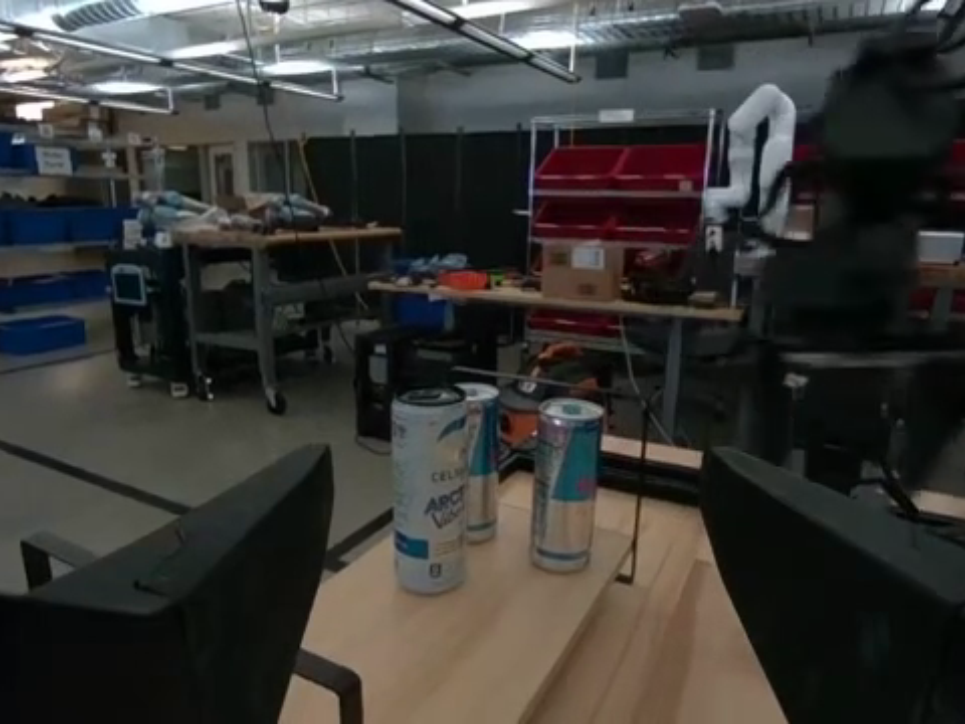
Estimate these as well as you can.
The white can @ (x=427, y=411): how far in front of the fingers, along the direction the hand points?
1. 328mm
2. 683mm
1.
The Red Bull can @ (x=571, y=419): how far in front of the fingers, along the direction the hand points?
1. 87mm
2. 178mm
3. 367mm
3.
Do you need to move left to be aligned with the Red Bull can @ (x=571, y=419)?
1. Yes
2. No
2.
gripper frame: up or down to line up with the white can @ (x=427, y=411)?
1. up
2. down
2.
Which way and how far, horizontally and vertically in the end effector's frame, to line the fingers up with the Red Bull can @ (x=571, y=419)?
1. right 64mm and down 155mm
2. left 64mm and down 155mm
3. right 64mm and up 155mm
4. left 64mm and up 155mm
1.
